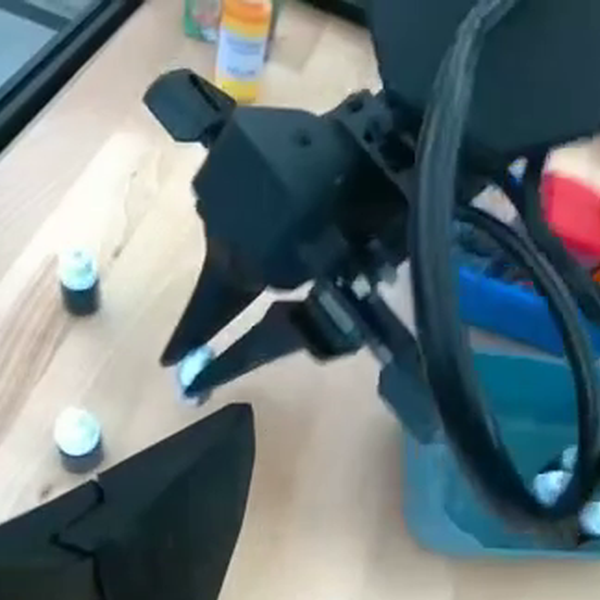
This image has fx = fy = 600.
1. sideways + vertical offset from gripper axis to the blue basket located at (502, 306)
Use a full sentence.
The in-plane displacement from the gripper axis to the blue basket located at (502, 306) amounts to 6.6 cm to the right and 6.5 cm down.
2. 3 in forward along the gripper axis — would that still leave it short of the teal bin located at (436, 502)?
Yes
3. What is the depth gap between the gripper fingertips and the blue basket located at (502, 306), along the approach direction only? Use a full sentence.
Depth-wise, along the approach, the blue basket located at (502, 306) lies in front of the fingers by 26.8 cm.
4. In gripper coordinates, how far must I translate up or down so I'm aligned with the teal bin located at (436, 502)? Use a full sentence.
The gripper's vertical error to the teal bin located at (436, 502), expressed in its own frame, is 11.6 cm down.
